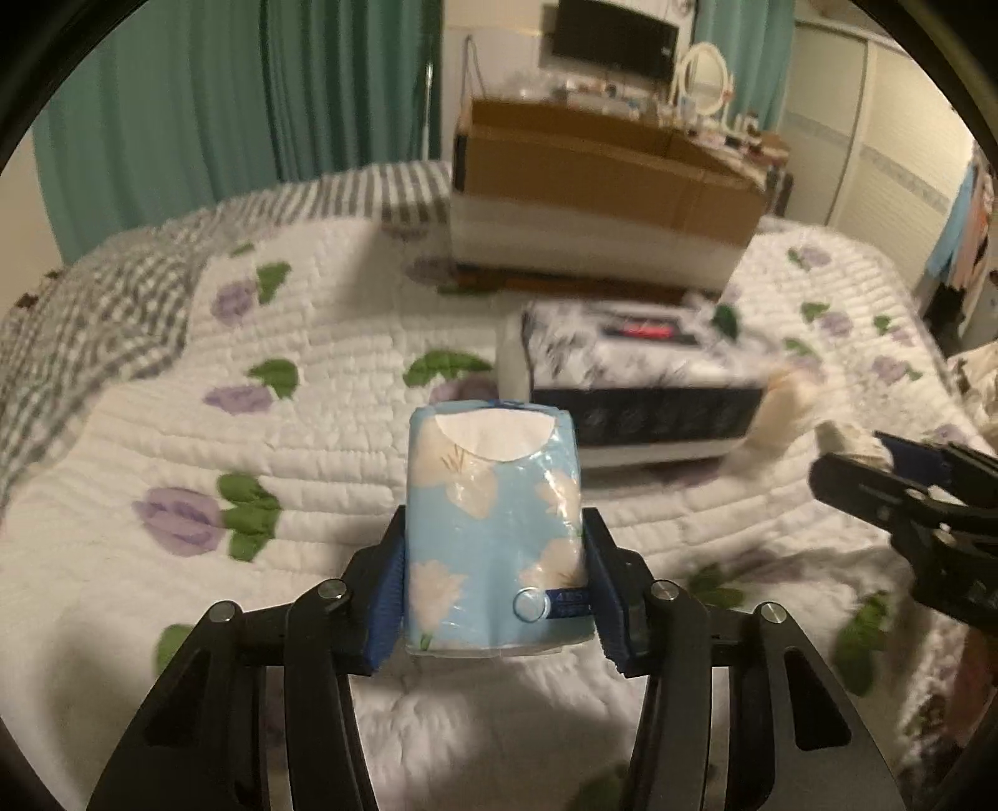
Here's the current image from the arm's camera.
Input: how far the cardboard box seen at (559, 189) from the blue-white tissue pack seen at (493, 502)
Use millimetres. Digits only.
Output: 174
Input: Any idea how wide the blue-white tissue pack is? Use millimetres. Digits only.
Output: 48
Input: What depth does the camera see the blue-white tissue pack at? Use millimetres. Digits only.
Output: 102
